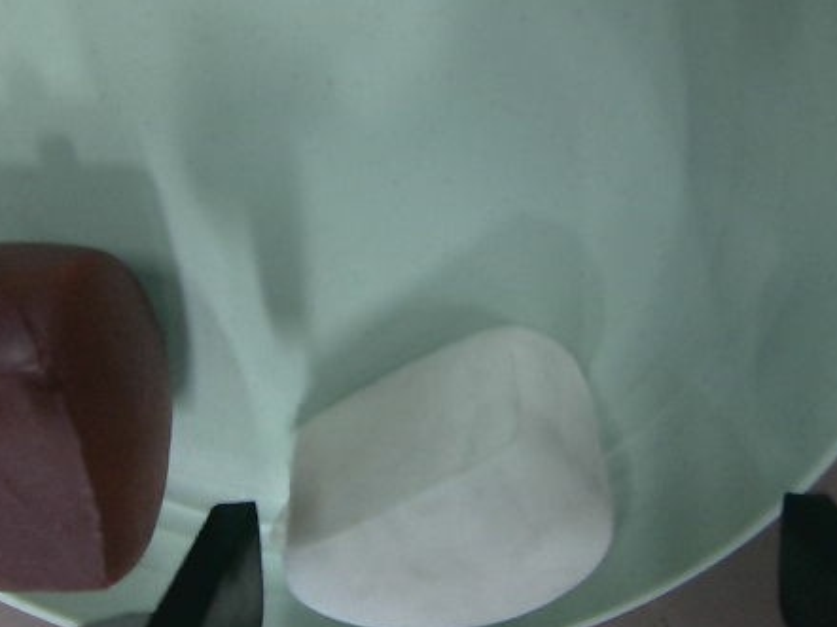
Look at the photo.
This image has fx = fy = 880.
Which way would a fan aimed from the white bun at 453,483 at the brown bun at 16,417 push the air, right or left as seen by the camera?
left
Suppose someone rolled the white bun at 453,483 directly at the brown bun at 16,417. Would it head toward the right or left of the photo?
left
